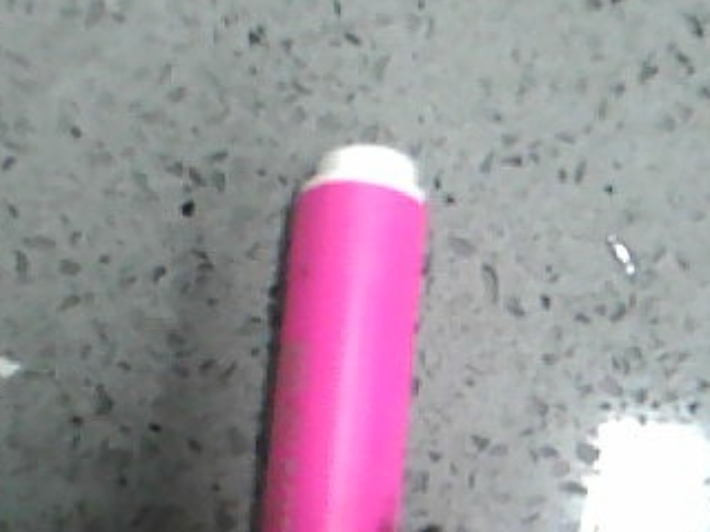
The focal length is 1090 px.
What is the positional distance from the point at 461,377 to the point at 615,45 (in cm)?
4.8

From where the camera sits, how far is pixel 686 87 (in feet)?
0.468

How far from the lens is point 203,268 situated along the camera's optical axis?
13.7 centimetres

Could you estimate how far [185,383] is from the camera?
134mm

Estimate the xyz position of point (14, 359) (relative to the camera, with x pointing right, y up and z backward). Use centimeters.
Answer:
(-4.2, -1.2, -13.5)

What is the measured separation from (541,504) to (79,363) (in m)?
0.059

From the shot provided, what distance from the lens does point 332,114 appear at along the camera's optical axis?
14.2 cm

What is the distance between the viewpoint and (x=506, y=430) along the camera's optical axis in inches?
5.22

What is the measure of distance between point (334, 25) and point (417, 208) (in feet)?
0.105

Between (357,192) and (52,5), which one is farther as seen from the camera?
(52,5)

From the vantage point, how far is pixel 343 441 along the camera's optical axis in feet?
0.386

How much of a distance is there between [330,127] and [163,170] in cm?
2.2

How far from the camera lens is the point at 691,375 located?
0.134 meters

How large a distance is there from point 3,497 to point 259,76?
0.203ft

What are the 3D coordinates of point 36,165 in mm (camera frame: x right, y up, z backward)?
(-41, 13, -141)

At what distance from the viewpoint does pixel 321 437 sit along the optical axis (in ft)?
0.388

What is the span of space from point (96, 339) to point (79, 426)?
0.43 inches

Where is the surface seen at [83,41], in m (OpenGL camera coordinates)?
(-0.036, 0.029, -0.145)

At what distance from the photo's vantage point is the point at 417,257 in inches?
5.00
